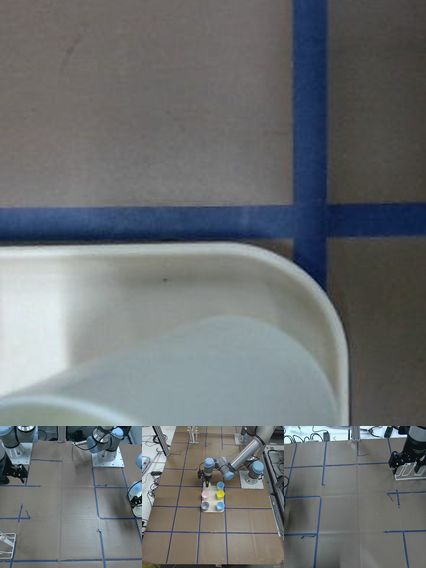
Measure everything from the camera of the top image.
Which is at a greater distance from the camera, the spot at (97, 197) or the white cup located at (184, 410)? I'd go with the spot at (97, 197).
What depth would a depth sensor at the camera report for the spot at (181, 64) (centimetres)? Somewhere near 19.7 cm.
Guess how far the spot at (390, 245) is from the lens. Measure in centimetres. Approximately 19.5 cm.
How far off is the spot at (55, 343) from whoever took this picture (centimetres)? Depth: 20.4 cm.
